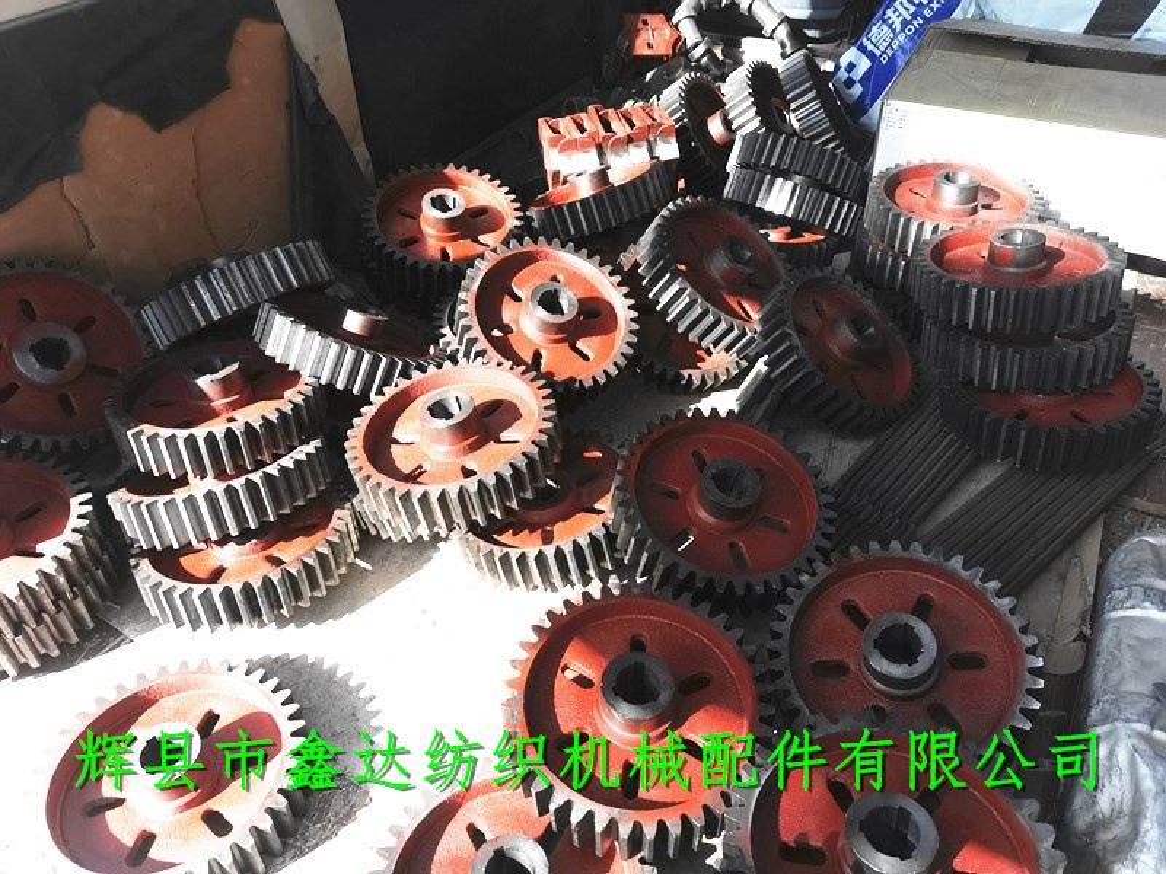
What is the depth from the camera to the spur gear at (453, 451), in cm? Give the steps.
Edge pixels: (344, 447), (562, 447)
True size across the view ≈ 23.4 cm
Size in the image = 562 - 344 = 218 px
Focal length ≈ 910 px
Distance = focal length · true size / size in the image = 910 · 23.4 / 218 = 97.7 cm
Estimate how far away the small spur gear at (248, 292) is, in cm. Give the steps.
Edge pixels: (143, 326), (324, 252)
True size across the view ≈ 24.9 cm
Size in the image = √((324 - 143)² + (326 - 252)²) = 196 px
Distance = focal length · true size / size in the image = 910 · 24.9 / 196 = 115.6 cm
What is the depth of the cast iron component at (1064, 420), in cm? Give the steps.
Edge pixels: (943, 421), (1161, 396)
True size across the view ≈ 25.8 cm
Size in the image = √((1161 - 943)² + (421 - 396)²) = 219 px
Distance = focal length · true size / size in the image = 910 · 25.8 / 219 = 107.2 cm
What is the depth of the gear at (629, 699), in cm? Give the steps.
Edge pixels: (643, 582), (645, 861)
True size across the view ≈ 23.2 cm
Size in the image = √((645 - 643)² + (861 - 582)²) = 279 px
Distance = focal length · true size / size in the image = 910 · 23.2 / 279 = 75.7 cm
